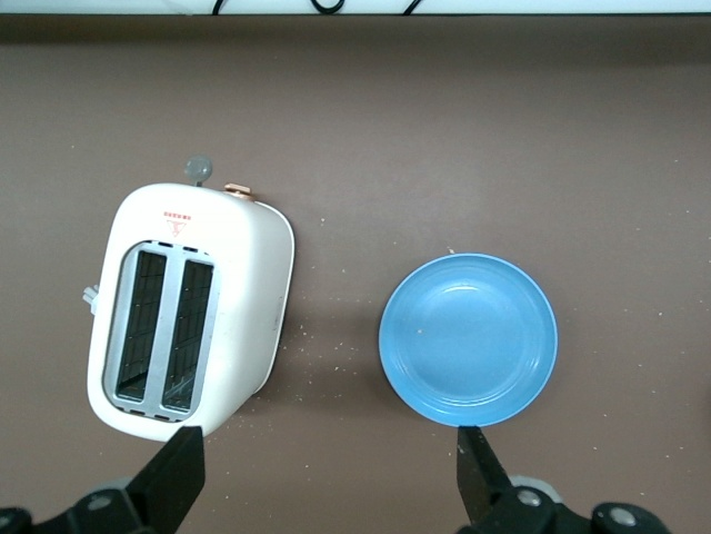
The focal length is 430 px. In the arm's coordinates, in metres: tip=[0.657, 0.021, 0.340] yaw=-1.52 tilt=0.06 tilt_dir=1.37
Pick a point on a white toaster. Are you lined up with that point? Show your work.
White toaster: pixel (189, 305)
Where the gripper would land: (369, 302)
Error right in the picture ≈ -0.148 m
Error up in the picture ≈ 0.022 m
Picture right, in the arm's axes = (cos(yaw), sin(yaw)) = (cos(-1.52), sin(-1.52)) = (0.051, -0.999)
Picture up, in the arm's axes = (-sin(yaw), cos(yaw)) = (0.999, 0.051)
Move = error right * picture right + error up * picture up = -0.148 * (0.051, -0.999) + 0.022 * (0.999, 0.051) = (0.014, 0.149) m
New position = tip + move = (0.657, 0.021) + (0.014, 0.149) = (0.671, 0.170) m
Distance to move = sqrt(0.014^2 + 0.149^2) = 0.150 m
Lined up (within 0.02 m)? 0.150 >= 0.02, so no
